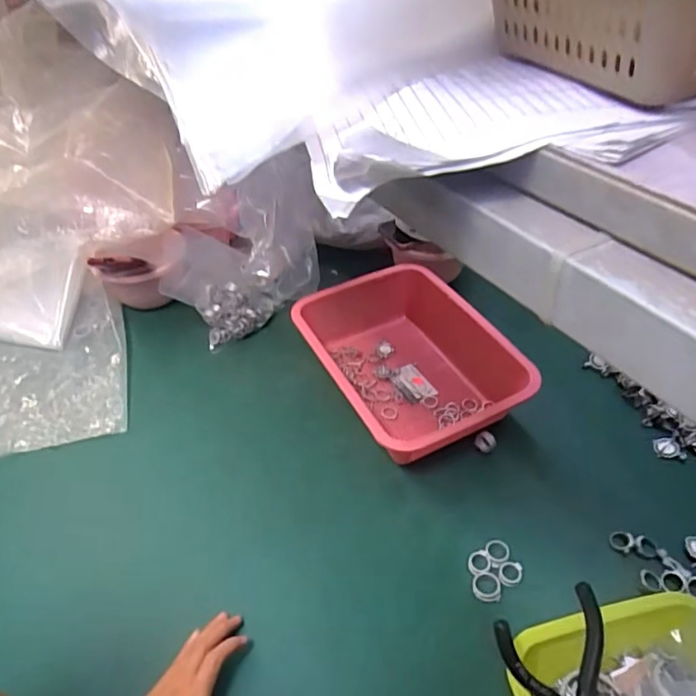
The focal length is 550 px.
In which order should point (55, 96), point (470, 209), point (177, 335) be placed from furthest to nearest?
1. point (55, 96)
2. point (177, 335)
3. point (470, 209)

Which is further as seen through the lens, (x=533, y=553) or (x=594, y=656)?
(x=533, y=553)

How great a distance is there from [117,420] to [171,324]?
205 millimetres

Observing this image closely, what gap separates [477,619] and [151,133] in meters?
0.888

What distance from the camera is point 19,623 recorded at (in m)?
0.586

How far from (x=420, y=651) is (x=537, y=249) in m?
0.481

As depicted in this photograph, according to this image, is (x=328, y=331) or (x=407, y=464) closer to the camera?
(x=407, y=464)

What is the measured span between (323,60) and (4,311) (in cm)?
80.6

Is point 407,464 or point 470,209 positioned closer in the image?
point 470,209

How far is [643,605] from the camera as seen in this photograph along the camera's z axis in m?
0.474

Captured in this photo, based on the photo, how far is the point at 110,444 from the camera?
2.350 ft

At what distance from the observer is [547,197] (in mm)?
217

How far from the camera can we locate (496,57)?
0.916 ft

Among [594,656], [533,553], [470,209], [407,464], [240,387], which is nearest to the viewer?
[470,209]

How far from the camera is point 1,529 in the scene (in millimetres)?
665

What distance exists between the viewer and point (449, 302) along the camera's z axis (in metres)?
0.785

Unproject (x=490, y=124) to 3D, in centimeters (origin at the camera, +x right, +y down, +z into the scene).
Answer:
(5.9, -9.3, 22.9)

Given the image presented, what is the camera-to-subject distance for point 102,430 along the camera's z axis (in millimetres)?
727

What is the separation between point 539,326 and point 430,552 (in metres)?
0.387

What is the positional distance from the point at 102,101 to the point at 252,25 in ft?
2.652

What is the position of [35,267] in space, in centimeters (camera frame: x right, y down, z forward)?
(-50.4, -13.0, 88.9)

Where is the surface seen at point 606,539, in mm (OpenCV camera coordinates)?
(277, 206, 591)

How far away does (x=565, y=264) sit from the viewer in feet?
0.635
